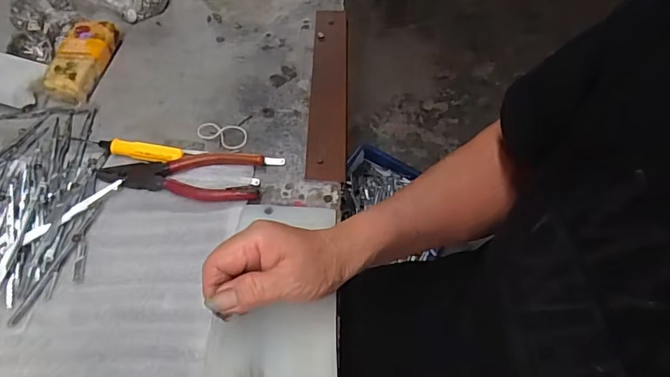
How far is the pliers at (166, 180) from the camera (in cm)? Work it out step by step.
Edges: (115, 166), (266, 166)
True size parallel to the image plane ≈ 13.9 cm
Size in the image = 266 - 115 = 151 px
Focal length ≈ 470 px
Depth = focal length · true size / size in the image = 470 · 13.9 / 151 = 43.3 cm
